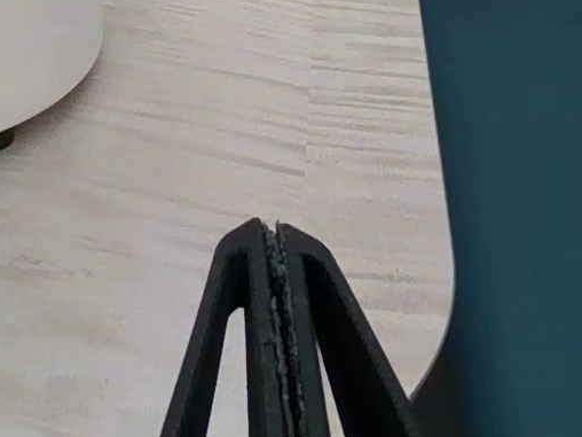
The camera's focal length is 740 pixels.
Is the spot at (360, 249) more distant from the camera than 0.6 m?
no
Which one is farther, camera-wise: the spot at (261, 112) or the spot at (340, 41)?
The spot at (340, 41) is further.
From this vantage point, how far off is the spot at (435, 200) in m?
Roughly 0.378 m.
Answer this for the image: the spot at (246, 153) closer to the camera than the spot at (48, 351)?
no
